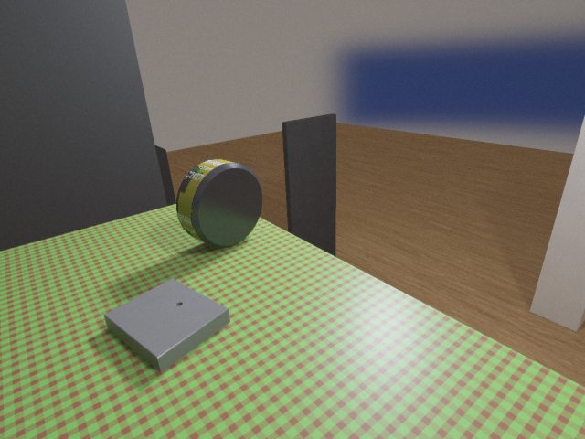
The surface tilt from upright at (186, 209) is 11°.
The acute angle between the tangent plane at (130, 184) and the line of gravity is 0°.
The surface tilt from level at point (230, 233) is 90°.
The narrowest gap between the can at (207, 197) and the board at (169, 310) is 50mm.
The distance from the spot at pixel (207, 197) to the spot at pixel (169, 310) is 109mm.
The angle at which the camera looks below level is 24°.
